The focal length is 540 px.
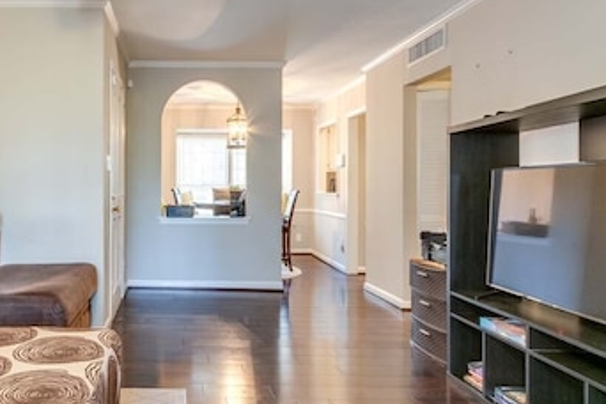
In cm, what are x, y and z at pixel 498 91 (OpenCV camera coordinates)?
(123, -72, 373)

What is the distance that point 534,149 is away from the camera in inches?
131

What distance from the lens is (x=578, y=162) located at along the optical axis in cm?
279

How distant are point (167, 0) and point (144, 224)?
266 centimetres

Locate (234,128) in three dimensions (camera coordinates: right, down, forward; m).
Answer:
(-0.97, -1.02, 7.33)

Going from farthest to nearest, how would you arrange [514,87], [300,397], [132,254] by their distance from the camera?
[132,254] > [514,87] > [300,397]

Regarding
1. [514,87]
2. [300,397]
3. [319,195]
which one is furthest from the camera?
[319,195]

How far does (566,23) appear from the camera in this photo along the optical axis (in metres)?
3.14

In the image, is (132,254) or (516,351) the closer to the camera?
(516,351)

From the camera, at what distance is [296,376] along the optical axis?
327 cm

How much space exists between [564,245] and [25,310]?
2592mm

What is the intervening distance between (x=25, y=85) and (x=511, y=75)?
3299mm

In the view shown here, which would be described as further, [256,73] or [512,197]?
[256,73]

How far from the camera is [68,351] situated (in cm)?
199

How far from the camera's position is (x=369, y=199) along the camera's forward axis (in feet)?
19.6

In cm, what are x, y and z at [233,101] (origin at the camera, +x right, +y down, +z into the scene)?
(-118, -165, 868)

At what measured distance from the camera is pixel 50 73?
366 centimetres

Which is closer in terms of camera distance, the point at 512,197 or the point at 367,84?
the point at 512,197

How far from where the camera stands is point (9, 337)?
2.13 m

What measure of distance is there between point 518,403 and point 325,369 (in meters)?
1.10

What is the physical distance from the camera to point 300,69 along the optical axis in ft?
20.1

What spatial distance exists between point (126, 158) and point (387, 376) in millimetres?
3571

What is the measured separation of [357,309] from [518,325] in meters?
2.41
